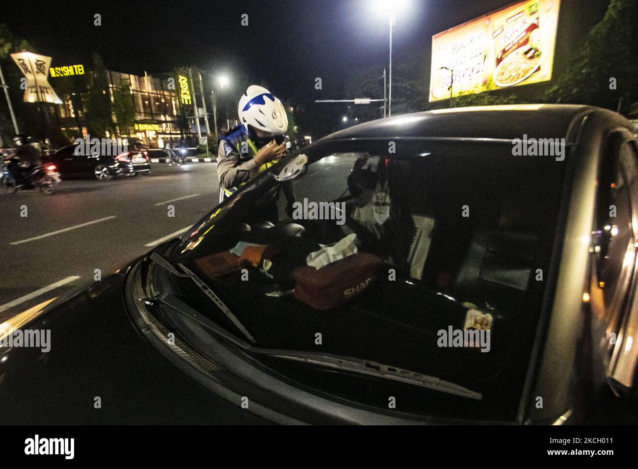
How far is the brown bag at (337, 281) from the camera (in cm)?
138.1
